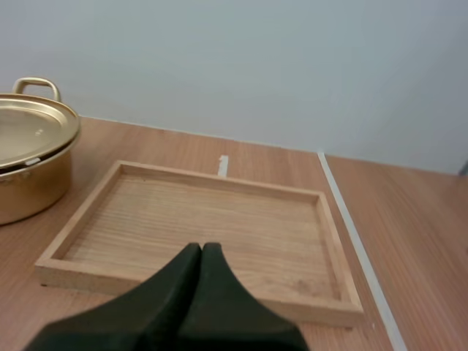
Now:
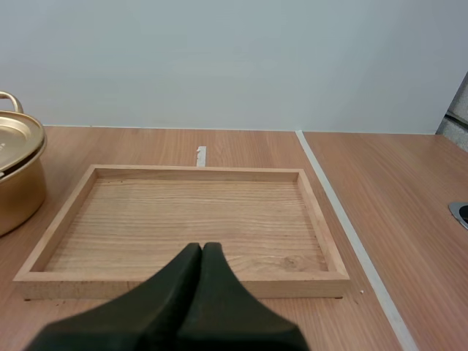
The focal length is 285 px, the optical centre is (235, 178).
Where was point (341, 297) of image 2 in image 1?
[352, 328]
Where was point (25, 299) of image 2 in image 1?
[41, 284]
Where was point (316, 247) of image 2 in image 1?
[331, 274]
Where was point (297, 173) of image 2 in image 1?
[317, 196]
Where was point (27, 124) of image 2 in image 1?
[64, 113]
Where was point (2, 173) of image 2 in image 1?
[38, 159]
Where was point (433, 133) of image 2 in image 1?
[455, 173]
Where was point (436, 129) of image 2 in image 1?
[459, 169]
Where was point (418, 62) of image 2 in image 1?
[451, 101]
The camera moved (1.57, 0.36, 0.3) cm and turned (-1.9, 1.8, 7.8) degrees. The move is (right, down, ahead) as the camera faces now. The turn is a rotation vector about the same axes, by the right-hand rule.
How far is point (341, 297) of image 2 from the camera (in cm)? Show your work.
In image 1: (352, 328)
Lens distortion: small
Corrected for the turn = (352, 328) rotated by (1.9, -1.8, -7.8) degrees = (358, 298)
Parallax in x = 358 - 341 = 17 px
Pixels from centre = 358 - 235 = 123 px
Depth = (focal length · move right - pixels from centre · move ahead) / parallax = (285 · 1.57 - 123 · 0.3) / 17 = (447.45 - 36.9) / 17 = 410.55 / 17 = 24.2 cm
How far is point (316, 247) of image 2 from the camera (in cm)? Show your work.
In image 1: (331, 274)
Lens distortion: small
Corrected for the turn = (331, 274) rotated by (1.9, -1.8, -7.8) degrees = (331, 250)
Parallax in x = 331 - 316 = 15 px
Pixels from centre = 331 - 235 = 96 px
Depth = (focal length · move right - pixels from centre · move ahead) / parallax = (285 · 1.57 - 96 · 0.3) / 15 = (447.45 - 28.8) / 15 = 418.65 / 15 = 27.9 cm
